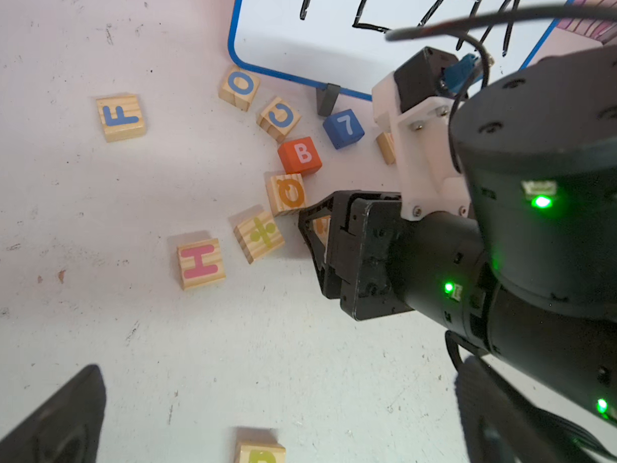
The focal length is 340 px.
**Question:** Which way should a wrist camera swing, right or left, to re-center its view from the blue cube at (344, 130) to the block at (200, 256)?
**Answer:** Left

**Question:** Imagine a barrier running down the right edge of the frame. Which would be nearer to it sideways, the block at (200, 256) or the blue cube at (344, 130)?
**Answer:** The blue cube

**Question:** If y grows downward from the top of the photo, does the block at (200, 256) have a bigger y than the blue cube at (344, 130)?
**Answer:** Yes

